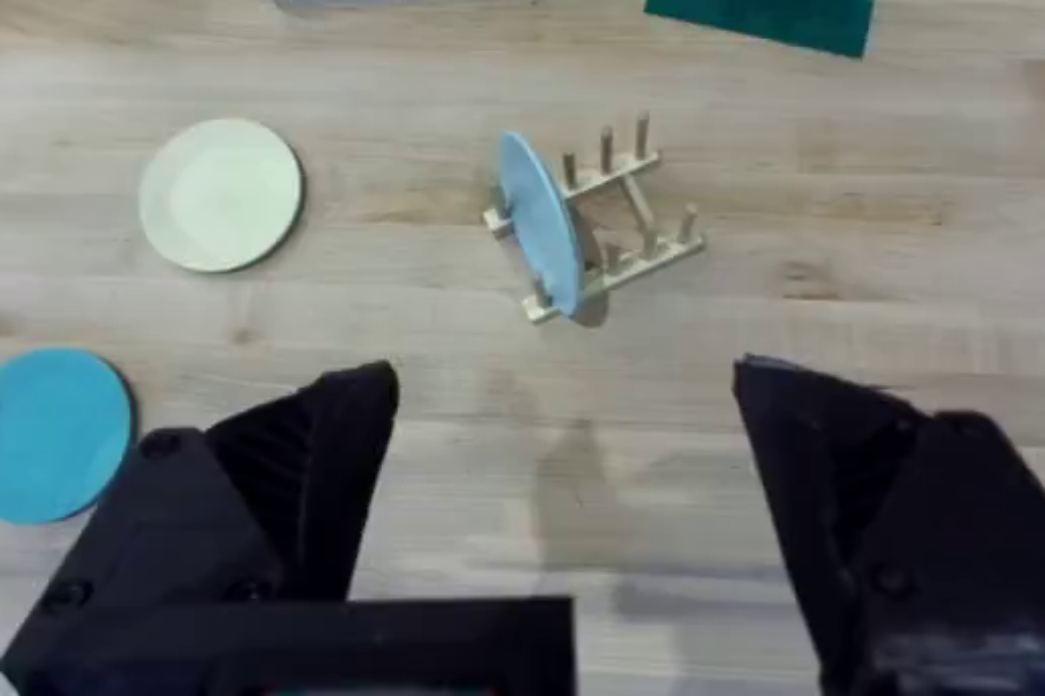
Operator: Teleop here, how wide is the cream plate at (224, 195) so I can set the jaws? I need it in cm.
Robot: I'd put it at 12.0 cm.
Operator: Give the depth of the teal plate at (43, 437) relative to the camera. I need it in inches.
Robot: The camera is 19.3 in from the teal plate at (43, 437).
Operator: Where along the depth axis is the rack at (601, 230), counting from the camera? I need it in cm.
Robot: The rack at (601, 230) sits about 51.1 cm away.
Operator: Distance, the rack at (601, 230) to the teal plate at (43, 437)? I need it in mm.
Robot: ~396 mm
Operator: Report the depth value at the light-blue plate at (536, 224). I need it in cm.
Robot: Close to 45.8 cm.
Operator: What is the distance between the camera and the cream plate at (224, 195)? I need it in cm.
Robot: Estimated at 52.5 cm.
